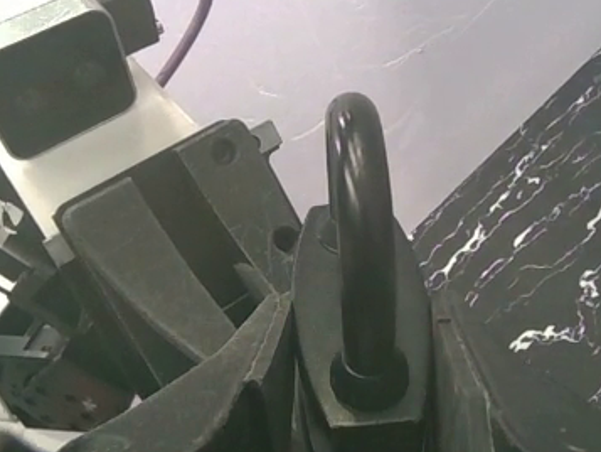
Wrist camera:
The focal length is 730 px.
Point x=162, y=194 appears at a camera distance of 0.216 metres.
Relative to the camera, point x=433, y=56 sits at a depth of 0.806 metres.
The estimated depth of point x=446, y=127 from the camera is 0.833 metres.
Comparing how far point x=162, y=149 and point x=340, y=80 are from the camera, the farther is point x=340, y=80.
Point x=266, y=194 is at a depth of 0.216 metres.
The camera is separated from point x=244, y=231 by 0.212 metres.
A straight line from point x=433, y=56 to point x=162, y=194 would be 0.645 metres long.
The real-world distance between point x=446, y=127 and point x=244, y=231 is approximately 0.659 metres.
